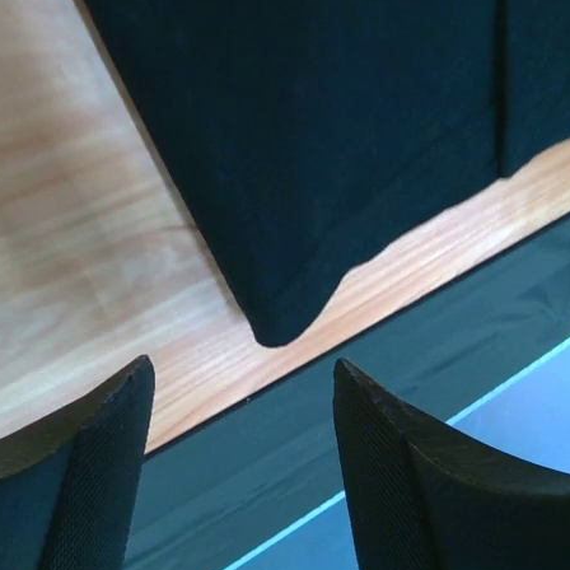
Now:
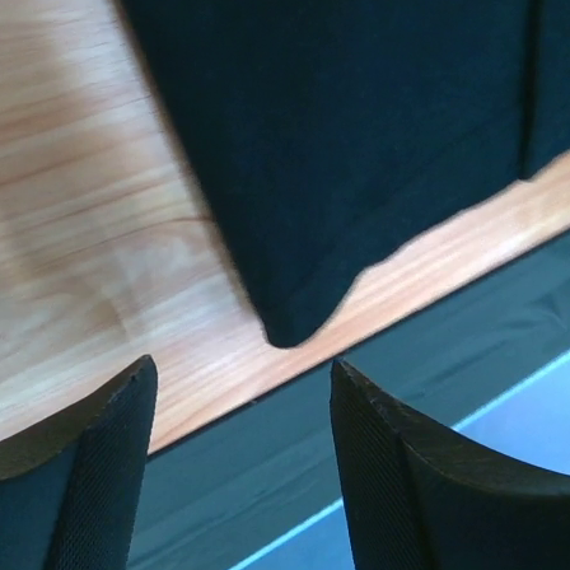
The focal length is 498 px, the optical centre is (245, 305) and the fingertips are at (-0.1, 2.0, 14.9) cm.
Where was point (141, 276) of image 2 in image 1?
[135, 282]
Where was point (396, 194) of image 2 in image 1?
[376, 197]
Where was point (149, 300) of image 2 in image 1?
[144, 304]
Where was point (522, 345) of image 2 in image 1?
[515, 337]
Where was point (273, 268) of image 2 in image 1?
[259, 271]
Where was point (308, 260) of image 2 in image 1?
[293, 262]
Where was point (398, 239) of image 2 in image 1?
[383, 240]
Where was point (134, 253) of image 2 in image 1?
[126, 261]
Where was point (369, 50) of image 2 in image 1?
[341, 64]
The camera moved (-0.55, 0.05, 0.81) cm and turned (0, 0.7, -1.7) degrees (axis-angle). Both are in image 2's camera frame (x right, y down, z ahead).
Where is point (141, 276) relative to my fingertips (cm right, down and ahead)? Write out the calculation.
Match in image 1: (135, 282)
Lens distortion: small
Corrected for the turn = (135, 282) rotated by (0, -0.7, 1.7) degrees = (129, 279)
Shift in x = 129 - 141 = -12 px
Pixels from centre = 129 - 245 = -116 px
Depth = (focal length * move right - pixels from centre * move ahead) / shift = (498 * (-0.55) - (-116) * 0.81) / (-12) = (-273.9 - (-93.96)) / (-12) = -179.94 / (-12) = 15.0 cm
Right of the camera = (x - centre x) * depth / focal length = (141 - 245) * 15.0 / 498 = -3.1 cm
Down from the camera = (y - centre y) * depth / focal length = (276 - 305) * 15.0 / 498 = -0.9 cm
Offset = (right, down, depth) - fingertips = (-3.1, -0.9, 15.0) - (-0.1, 2.0, 14.9) = (-3.0, -2.9, 0.1) cm
Between the fingers? no
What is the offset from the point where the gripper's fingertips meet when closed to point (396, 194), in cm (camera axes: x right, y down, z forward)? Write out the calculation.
Match in image 1: (376, 197)
Lens distortion: small
Corrected for the turn = (376, 197) rotated by (0, -0.7, 1.7) degrees = (373, 201)
Shift in x = 373 - 396 = -23 px
Pixels from centre = 373 - 245 = 128 px
Depth = (focal length * move right - pixels from centre * move ahead) / shift = (498 * (-0.55) - 128 * 0.81) / (-23) = (-273.9 - 103.68) / (-23) = -377.58 / (-23) = 16.4 cm
Right of the camera = (x - centre x) * depth / focal length = (396 - 245) * 16.4 / 498 = 5.0 cm
Down from the camera = (y - centre y) * depth / focal length = (194 - 305) * 16.4 / 498 = -3.7 cm
Offset = (right, down, depth) - fingertips = (5.0, -3.7, 16.4) - (-0.1, 2.0, 14.9) = (5.1, -5.7, 1.5) cm
Between the fingers? no
